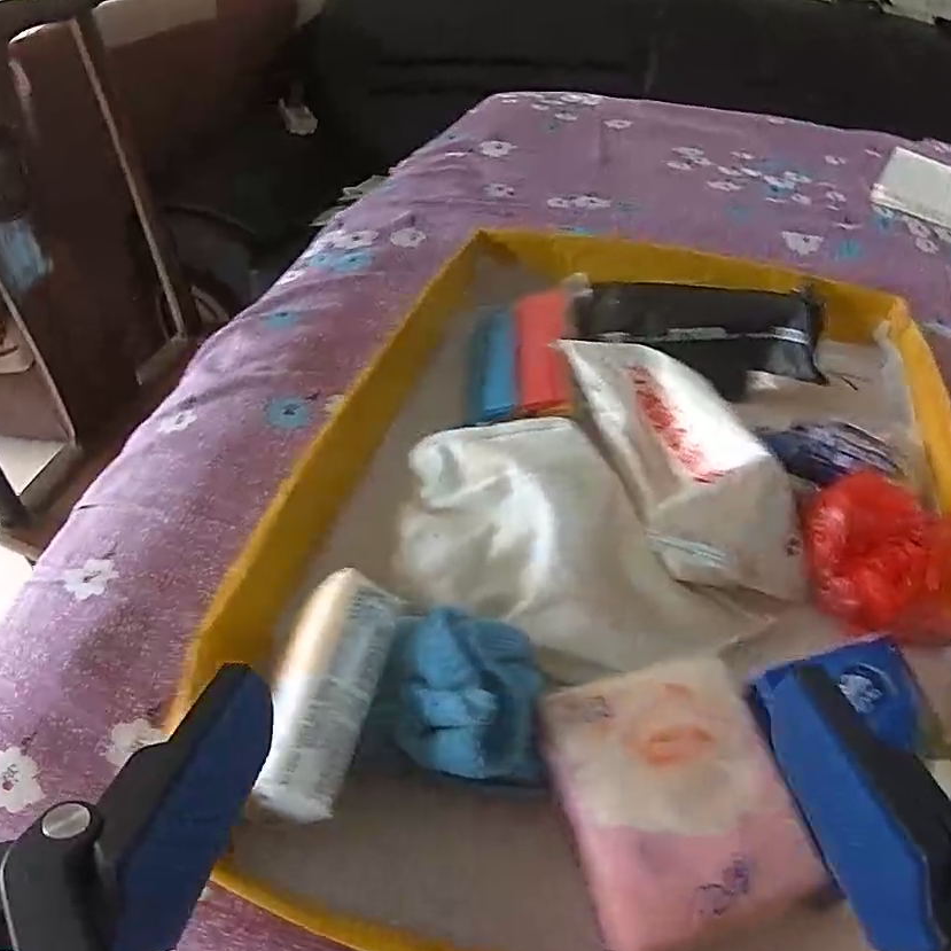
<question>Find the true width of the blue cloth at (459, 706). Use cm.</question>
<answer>4.0</answer>
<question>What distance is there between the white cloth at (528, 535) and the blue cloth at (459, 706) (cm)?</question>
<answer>6.4</answer>
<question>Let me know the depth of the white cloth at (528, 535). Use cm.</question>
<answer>20.9</answer>
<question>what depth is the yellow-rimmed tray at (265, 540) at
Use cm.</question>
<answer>19.6</answer>
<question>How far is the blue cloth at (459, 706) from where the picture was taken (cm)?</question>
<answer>15.9</answer>
